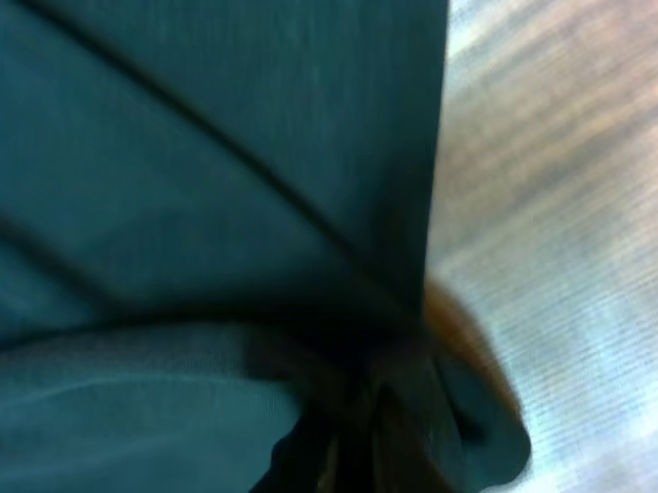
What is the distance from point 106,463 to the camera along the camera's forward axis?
18.4 centimetres

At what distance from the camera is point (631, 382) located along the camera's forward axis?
13.8cm

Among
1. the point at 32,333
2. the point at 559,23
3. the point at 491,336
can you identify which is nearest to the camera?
the point at 559,23

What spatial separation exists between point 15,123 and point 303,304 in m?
0.11

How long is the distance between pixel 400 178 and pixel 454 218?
0.068ft

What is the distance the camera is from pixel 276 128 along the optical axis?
13.6cm

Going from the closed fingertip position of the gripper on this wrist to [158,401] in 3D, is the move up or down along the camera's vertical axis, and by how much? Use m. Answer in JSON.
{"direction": "down", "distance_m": 0.023}

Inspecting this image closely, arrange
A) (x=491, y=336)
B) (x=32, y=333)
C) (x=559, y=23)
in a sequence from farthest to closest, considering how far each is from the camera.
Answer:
(x=32, y=333) → (x=491, y=336) → (x=559, y=23)

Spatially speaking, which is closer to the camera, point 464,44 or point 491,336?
point 464,44

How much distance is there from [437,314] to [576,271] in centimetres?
4.5

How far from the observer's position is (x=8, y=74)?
0.15 m

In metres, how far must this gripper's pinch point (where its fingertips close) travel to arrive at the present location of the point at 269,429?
0.08

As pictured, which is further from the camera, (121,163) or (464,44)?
(121,163)

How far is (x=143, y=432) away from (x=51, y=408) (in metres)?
0.04

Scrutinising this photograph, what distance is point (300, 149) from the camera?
13.7 centimetres

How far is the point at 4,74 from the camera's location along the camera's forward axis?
0.15m

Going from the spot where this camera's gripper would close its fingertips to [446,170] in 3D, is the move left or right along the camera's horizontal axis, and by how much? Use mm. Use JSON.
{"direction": "right", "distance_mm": 30}

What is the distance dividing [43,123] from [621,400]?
0.21m

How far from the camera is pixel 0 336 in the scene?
0.18m

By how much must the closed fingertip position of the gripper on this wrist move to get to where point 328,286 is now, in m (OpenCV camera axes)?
(-0.005, -0.021, 0.052)

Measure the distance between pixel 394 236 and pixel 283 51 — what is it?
6.4 cm

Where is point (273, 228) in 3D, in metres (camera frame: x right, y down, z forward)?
(-0.018, -0.006, 0.145)

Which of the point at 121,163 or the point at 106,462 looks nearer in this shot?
the point at 121,163

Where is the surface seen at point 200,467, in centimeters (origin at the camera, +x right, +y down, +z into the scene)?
(-5.0, 8.7, 17.7)

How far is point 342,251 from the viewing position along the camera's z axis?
14.4 centimetres

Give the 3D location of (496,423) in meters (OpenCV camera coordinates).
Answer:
(0.057, 0.060, 0.147)

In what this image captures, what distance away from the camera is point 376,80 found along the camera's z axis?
12.7cm
